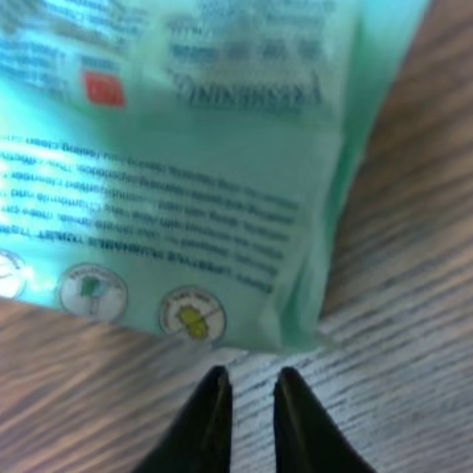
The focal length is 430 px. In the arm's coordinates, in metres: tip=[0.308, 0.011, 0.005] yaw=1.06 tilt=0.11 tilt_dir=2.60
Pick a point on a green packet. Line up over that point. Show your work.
Green packet: at (98, 148)
Going straight down, the gripper lands at: (250, 349)
Offset right in the image ≈ -0.030 m
Offset up in the image ≈ 0.052 m
Image right, in the arm's axes = (cos(yaw), sin(yaw)) = (cos(1.06), sin(1.06)) = (0.489, 0.872)
Image up, in the arm's axes = (-sin(yaw), cos(yaw)) = (-0.872, 0.489)
Move = offset right × image right + offset up × image up = -0.030 × (0.489, 0.872) + 0.052 × (-0.872, 0.489) = (-0.060, -0.001) m
New position = tip + move = (0.308, 0.011) + (-0.060, -0.001) = (0.248, 0.010) m
Length of the move = √((-0.060)² + (-0.001)²) = 0.060 m
Lined up already (within 0.02 m)? 0.060 ≥ 0.02, so no
